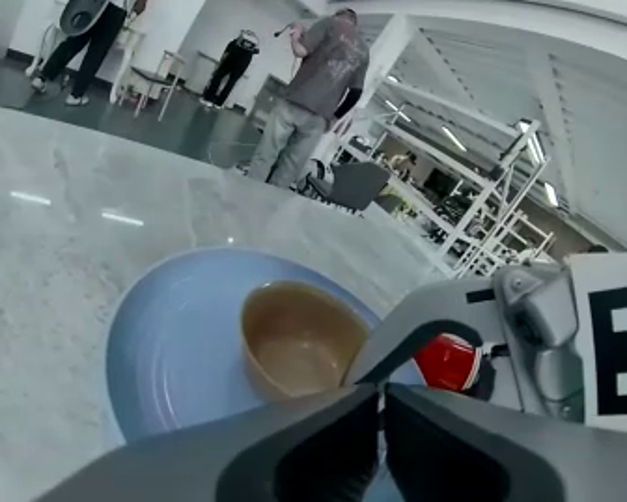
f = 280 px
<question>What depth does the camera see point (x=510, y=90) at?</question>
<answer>It's 252.2 centimeters away.</answer>
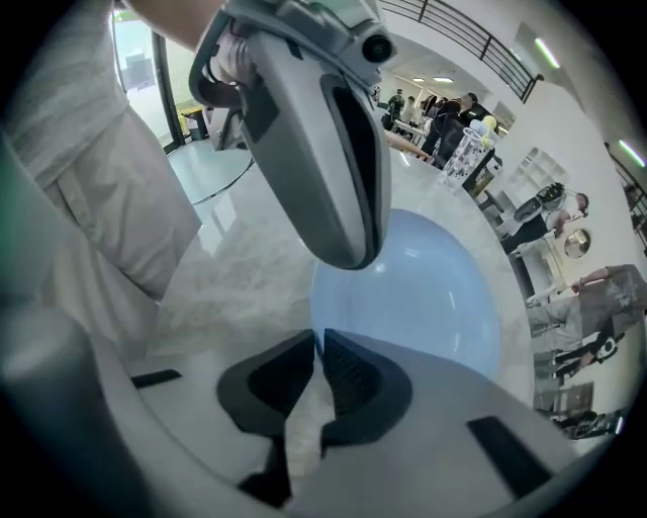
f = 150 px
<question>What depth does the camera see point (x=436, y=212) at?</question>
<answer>It's 26.7 centimeters away.</answer>
